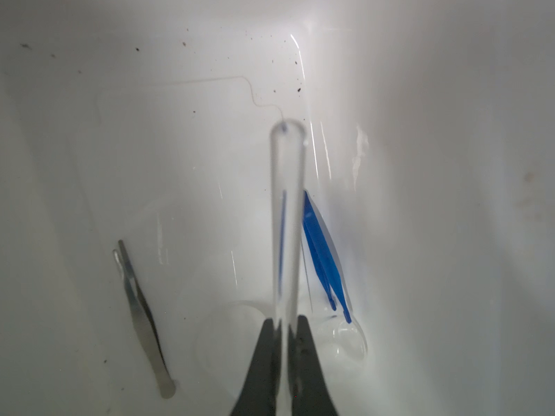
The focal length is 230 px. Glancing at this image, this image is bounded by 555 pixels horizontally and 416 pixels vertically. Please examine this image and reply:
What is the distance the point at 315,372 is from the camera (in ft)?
0.224

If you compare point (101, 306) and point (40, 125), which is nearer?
point (40, 125)

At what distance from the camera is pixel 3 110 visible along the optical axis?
127 mm

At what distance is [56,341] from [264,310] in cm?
13.8

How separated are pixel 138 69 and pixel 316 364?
168 millimetres

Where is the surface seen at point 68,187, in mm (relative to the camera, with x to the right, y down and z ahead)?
(-125, -12, 140)

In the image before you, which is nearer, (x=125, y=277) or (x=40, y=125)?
(x=40, y=125)

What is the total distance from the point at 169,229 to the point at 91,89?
89 millimetres

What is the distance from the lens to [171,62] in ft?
0.470

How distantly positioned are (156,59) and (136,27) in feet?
0.056

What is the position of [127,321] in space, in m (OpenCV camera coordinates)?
(-0.102, 0.072, 0.163)

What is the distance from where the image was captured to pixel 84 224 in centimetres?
14.6

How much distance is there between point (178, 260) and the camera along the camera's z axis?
0.168m

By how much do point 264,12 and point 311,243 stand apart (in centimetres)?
16.1

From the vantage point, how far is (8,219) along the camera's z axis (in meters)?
0.137

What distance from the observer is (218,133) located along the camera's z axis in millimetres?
160

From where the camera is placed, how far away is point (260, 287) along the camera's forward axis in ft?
0.632

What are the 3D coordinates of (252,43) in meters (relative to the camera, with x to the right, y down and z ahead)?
(-0.017, -0.104, 0.154)

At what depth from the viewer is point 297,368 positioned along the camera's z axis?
0.228 ft

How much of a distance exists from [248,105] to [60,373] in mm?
209
